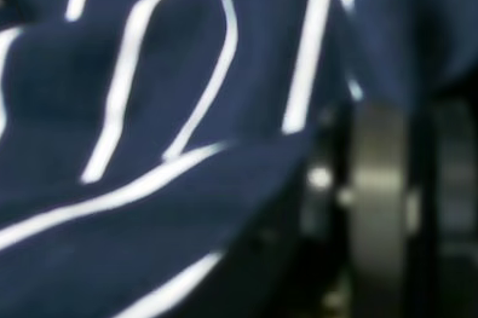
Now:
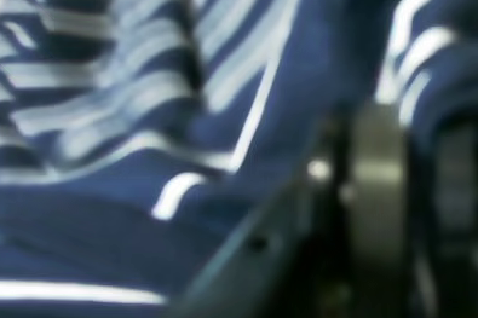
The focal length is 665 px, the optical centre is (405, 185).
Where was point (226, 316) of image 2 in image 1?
on the gripper
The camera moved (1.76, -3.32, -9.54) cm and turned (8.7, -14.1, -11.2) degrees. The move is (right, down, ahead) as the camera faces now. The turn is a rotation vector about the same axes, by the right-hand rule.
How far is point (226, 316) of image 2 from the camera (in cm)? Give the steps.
In image 1: it moves with the camera, so can't triangulate
Depth ≈ 7.2 cm
